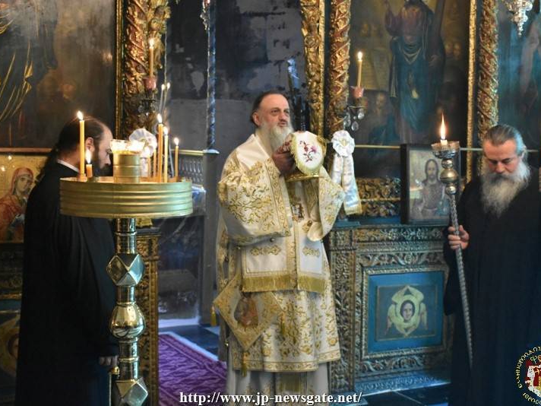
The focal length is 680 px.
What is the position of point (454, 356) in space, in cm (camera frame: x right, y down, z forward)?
(111, 92, 411)

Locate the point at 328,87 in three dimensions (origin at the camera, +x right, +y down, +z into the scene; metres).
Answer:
(0.40, -0.79, 4.70)

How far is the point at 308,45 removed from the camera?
4.70 metres

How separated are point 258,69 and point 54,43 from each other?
3587 millimetres

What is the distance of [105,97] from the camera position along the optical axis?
4121 millimetres

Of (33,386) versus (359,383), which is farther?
(359,383)

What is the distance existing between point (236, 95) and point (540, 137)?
10.6 feet

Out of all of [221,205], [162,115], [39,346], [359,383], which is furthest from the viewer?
[162,115]

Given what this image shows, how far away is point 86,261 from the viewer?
2.86 meters

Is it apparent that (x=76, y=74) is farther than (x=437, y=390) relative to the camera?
No

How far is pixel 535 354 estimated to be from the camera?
3.79 meters

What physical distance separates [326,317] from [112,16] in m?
2.19

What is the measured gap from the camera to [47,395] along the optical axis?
2.90 m

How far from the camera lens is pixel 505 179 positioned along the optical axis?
3.91m

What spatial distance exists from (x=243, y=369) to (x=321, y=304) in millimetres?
561

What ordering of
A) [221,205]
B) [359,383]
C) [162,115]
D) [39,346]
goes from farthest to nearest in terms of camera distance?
[162,115], [359,383], [221,205], [39,346]

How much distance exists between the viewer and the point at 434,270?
5238 mm

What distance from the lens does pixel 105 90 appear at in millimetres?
4117

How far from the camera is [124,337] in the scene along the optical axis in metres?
1.84

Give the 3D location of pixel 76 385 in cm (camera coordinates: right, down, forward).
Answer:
(-83, 78, 291)

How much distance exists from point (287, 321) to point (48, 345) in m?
1.28

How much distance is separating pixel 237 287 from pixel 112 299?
0.93 meters

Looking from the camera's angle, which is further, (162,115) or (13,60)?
(162,115)
